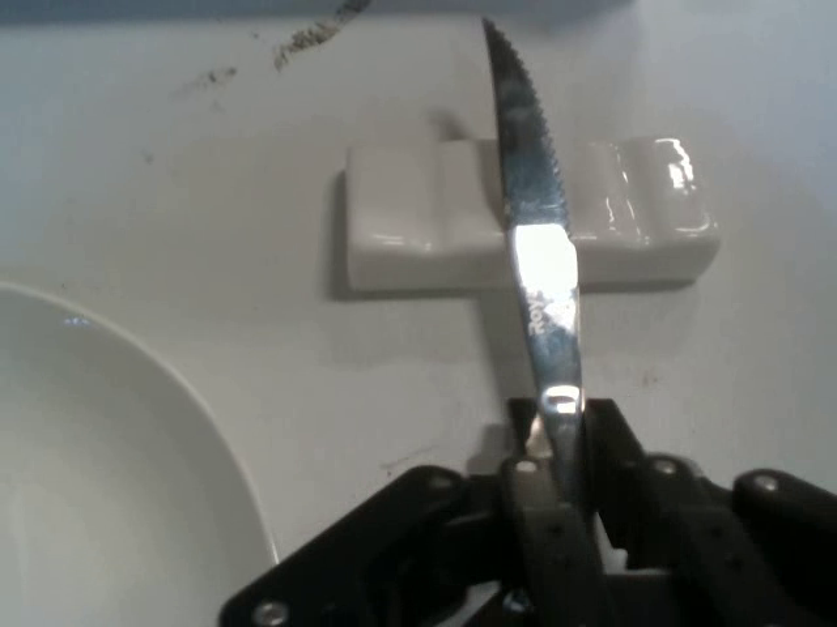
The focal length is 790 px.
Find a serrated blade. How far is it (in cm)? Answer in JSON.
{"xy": [544, 261], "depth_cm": 19.8}
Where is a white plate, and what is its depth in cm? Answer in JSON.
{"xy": [132, 525], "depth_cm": 18.2}
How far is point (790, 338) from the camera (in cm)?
22.8
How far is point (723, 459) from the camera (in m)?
0.211
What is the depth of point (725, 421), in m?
0.216
